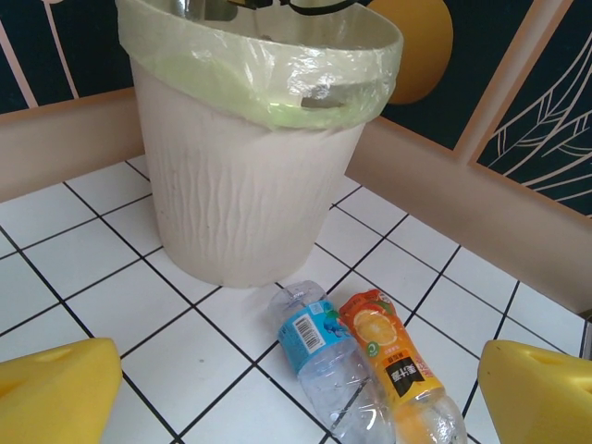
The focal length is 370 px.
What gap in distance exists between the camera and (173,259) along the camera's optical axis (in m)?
0.458

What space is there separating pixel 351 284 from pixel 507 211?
0.314m

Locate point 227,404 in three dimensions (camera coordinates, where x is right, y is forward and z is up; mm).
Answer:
(-65, 354, -176)

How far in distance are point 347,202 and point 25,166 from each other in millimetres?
485

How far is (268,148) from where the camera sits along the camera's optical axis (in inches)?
11.77

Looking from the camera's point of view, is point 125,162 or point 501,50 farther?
point 125,162

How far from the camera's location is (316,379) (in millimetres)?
348

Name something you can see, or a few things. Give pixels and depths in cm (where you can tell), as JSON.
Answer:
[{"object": "clear blue-labelled bottle", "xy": [324, 357]}, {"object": "orange bottle", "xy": [393, 365], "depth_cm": 36.0}, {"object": "bin", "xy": [250, 176], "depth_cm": 32.1}]

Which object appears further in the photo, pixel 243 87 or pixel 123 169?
pixel 123 169

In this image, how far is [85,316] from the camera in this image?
0.392 m

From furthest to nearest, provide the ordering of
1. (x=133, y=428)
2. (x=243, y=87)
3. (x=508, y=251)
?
(x=508, y=251) → (x=133, y=428) → (x=243, y=87)

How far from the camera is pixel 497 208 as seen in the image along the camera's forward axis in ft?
2.016

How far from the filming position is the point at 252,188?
0.331 m

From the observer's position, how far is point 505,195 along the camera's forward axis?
23.54 inches

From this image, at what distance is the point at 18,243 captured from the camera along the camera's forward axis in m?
0.445

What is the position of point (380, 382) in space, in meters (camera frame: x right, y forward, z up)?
(0.085, 0.358, -0.156)

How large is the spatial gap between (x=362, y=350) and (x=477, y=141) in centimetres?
40.9

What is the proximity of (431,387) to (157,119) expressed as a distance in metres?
0.343
